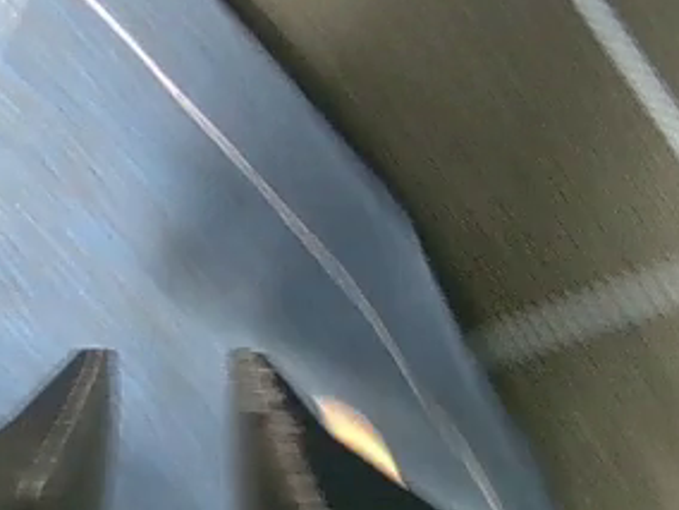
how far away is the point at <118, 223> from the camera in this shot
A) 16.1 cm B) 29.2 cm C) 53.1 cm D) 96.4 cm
A
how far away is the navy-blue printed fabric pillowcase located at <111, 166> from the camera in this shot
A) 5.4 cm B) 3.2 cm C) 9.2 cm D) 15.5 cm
D
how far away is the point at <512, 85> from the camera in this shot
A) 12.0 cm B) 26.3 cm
A
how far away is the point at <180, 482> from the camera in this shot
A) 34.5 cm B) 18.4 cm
B
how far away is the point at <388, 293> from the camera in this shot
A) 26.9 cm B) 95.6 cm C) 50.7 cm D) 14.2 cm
D
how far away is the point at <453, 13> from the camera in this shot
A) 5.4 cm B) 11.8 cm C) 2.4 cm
B
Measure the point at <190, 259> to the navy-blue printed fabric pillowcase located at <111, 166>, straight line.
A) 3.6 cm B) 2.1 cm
B
